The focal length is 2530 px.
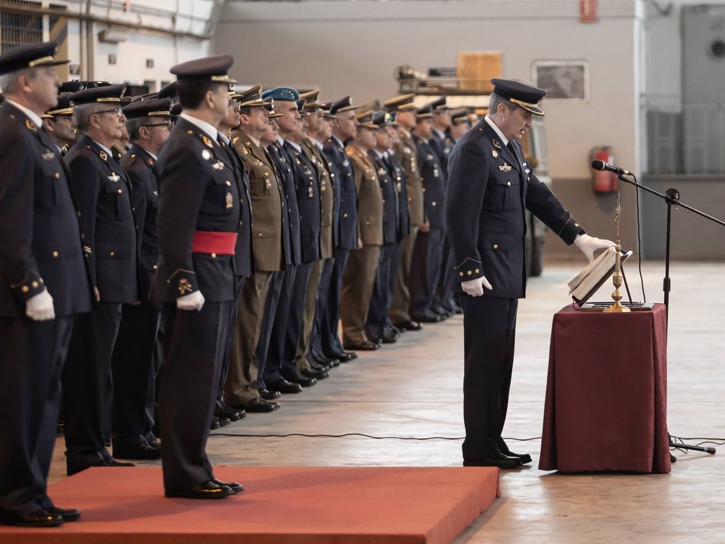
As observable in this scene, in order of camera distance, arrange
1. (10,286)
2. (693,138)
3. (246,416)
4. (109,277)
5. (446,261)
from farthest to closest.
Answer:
(693,138) > (446,261) > (246,416) > (109,277) > (10,286)

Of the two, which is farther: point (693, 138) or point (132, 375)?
point (693, 138)

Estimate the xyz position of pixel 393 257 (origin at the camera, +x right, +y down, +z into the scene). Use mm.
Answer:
(242, -115, 19646)

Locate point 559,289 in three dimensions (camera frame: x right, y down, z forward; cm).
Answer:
(208, 19, 2666)

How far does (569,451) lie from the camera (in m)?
10.3

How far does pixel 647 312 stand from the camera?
33.0ft

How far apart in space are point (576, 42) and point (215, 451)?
2243 cm

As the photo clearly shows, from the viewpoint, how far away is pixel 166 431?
873cm

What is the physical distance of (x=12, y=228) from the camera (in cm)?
784

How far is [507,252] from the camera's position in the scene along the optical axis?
1048 centimetres

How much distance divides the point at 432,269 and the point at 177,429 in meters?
12.5

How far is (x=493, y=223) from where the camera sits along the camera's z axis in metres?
10.5

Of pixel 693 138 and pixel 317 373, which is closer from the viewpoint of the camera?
pixel 317 373

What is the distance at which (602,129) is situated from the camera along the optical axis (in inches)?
1321

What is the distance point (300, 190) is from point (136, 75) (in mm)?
11731

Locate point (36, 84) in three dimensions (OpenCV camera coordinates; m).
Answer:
(-1.05, -0.61, 8.15)

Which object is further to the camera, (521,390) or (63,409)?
(521,390)

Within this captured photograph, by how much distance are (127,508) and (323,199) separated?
24.3ft

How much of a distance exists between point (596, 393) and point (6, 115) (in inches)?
121

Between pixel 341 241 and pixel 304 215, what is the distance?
1635 millimetres

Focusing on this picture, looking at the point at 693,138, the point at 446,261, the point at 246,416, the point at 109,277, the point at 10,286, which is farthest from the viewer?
the point at 693,138

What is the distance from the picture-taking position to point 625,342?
10.1m

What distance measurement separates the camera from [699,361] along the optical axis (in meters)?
17.0
